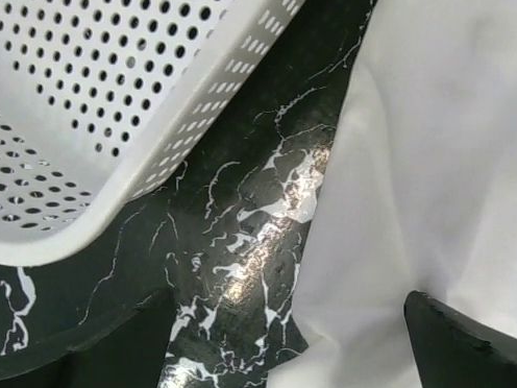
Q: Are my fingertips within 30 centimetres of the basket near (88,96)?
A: yes
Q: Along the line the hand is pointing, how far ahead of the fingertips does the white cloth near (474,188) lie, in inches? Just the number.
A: 2.0
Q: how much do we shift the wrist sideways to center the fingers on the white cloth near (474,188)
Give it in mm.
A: right by 78
